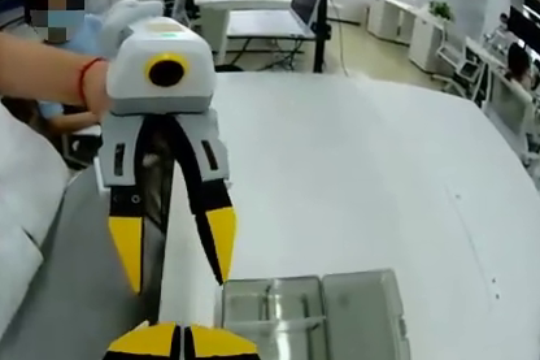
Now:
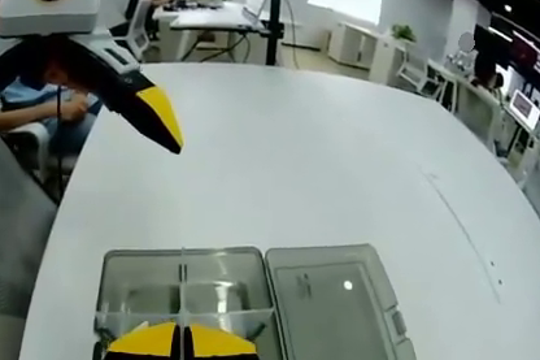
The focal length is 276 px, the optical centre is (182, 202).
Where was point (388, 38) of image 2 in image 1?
[426, 15]
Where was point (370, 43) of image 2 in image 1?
[409, 19]
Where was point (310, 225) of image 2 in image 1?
[352, 248]
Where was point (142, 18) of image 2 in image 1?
[182, 2]
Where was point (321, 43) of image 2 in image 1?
[360, 17]
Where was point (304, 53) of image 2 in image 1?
[344, 28]
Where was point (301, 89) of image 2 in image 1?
[349, 102]
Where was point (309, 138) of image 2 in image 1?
[356, 163]
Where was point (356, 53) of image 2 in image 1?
[395, 28]
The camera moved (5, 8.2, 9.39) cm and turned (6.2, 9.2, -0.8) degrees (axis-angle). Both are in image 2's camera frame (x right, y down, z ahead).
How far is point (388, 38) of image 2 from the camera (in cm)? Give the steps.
Same point in image 1: (426, 15)
Lens distortion: too large to triangulate
Depth by eye: about 226.3 cm
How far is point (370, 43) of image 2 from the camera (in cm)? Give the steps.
Same point in image 1: (409, 19)
Lens distortion: too large to triangulate
Depth by eye: about 307.3 cm
